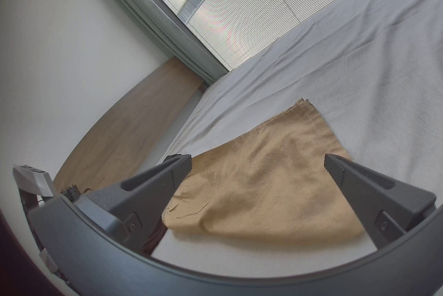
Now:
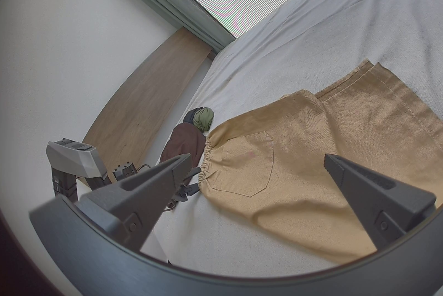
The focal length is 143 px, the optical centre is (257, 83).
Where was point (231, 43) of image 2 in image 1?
[222, 77]
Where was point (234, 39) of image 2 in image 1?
[226, 72]
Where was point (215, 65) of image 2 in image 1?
[203, 102]
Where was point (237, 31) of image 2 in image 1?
[231, 64]
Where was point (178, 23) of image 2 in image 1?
[170, 53]
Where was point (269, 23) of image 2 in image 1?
[261, 61]
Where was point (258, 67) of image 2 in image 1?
[242, 119]
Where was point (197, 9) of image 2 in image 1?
[190, 40]
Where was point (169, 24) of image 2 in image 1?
[161, 52]
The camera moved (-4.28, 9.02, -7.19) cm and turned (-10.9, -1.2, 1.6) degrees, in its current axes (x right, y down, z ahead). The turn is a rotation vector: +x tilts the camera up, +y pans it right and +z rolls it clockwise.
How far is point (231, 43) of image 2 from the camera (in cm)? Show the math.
Same point in image 1: (222, 77)
Lens distortion: small
With the camera's turn undone = (222, 77) rotated by (10.9, 1.2, -1.6) degrees = (224, 50)
Parallax in x = 224 - 231 = -7 px, too small to triangulate
Depth by eye ≈ 135.7 cm
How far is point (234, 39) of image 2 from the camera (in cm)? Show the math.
Same point in image 1: (226, 72)
Lens distortion: small
With the camera's turn undone = (226, 72) rotated by (10.9, 1.2, -1.6) degrees = (227, 45)
Parallax in x = 227 - 234 = -7 px, too small to triangulate
Depth by eye ≈ 137.4 cm
